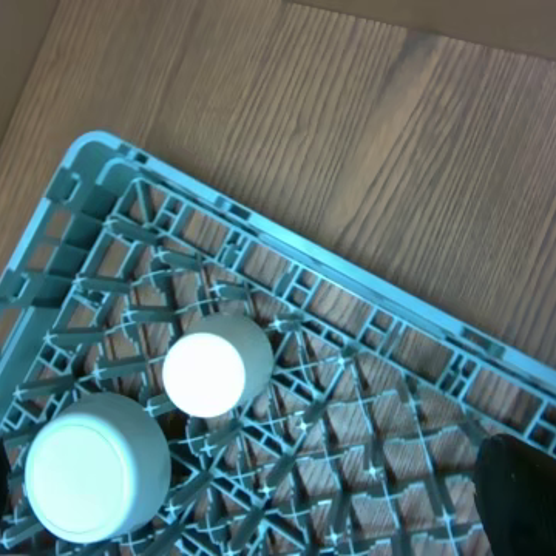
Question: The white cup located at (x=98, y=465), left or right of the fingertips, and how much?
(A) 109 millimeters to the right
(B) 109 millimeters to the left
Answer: B

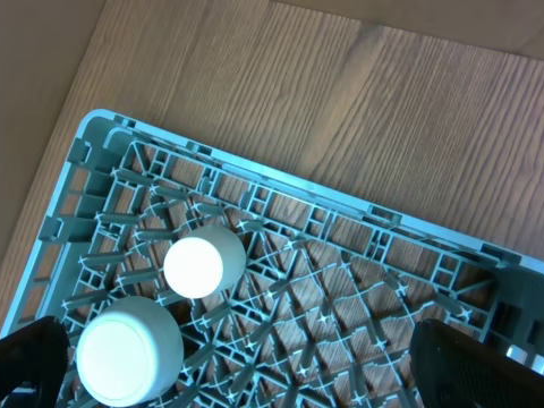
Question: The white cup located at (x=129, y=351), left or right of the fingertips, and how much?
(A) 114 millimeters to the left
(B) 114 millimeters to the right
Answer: A

